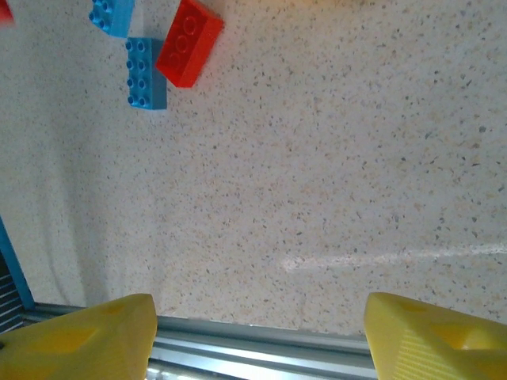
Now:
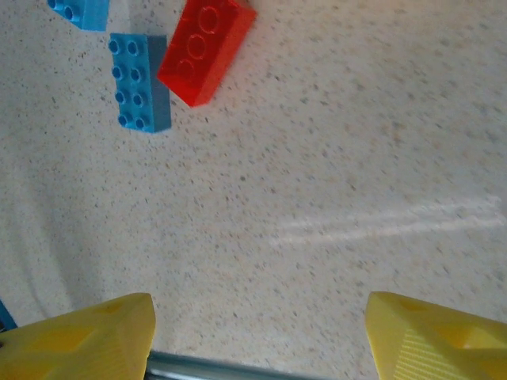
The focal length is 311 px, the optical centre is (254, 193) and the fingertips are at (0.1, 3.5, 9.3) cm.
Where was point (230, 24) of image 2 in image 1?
[202, 27]
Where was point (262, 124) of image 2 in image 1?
[228, 103]
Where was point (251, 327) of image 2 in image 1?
[220, 282]
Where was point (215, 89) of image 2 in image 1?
[196, 77]
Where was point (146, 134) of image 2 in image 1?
[148, 115]
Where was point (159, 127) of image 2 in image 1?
[156, 106]
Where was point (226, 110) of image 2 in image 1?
[204, 93]
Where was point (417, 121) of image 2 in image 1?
[329, 95]
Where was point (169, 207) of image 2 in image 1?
[162, 174]
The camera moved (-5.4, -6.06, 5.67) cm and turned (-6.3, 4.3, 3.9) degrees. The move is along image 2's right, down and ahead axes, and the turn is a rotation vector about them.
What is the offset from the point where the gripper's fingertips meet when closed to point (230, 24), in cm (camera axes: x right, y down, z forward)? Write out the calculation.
In image 1: (202, 27)
Lens distortion: small
Without the rotation = (202, 27) rotated by (6.3, -4.3, -3.9) degrees = (160, -18)
Disparity in x = 160 - 230 = -70 px
Pixels from centre = 160 - 254 = -94 px
Depth = (focal length · move right - pixels from centre · move ahead) / disparity = (311 · (-5.4) - (-94) · 5.67) / (-70) = (-1679.4 - (-532.98)) / (-70) = -1146.42 / (-70) = 16.4 cm
Right of the camera = (x - centre x) · depth / focal length = (230 - 254) · 16.4 / 311 = -1.3 cm
Down from the camera = (y - centre y) · depth / focal length = (24 - 193) · 16.4 / 311 = -8.9 cm
Offset = (right, down, depth) - fingertips = (-1.3, -8.9, 16.4) - (0.1, 3.5, 9.3) = (-1.4, -12.4, 7.1) cm
Would closing now pinch that exact spot? no
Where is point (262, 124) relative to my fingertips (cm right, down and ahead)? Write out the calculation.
In image 1: (228, 103)
Lens distortion: small
Without the rotation = (228, 103) rotated by (6.3, -4.3, -3.9) degrees = (195, 66)
Disparity in x = 195 - 262 = -67 px
Pixels from centre = 195 - 254 = -59 px
Depth = (focal length · move right - pixels from centre · move ahead) / disparity = (311 · (-5.4) - (-59) · 5.67) / (-67) = (-1679.4 - (-334.53)) / (-67) = -1344.87 / (-67) = 20.1 cm
Right of the camera = (x - centre x) · depth / focal length = (262 - 254) · 20.1 / 311 = 0.5 cm
Down from the camera = (y - centre y) · depth / focal length = (124 - 193) · 20.1 / 311 = -4.5 cm
Offset = (right, down, depth) - fingertips = (0.5, -4.5, 20.1) - (0.1, 3.5, 9.3) = (0.4, -8.0, 10.8) cm
Would closing now pinch that exact spot? no
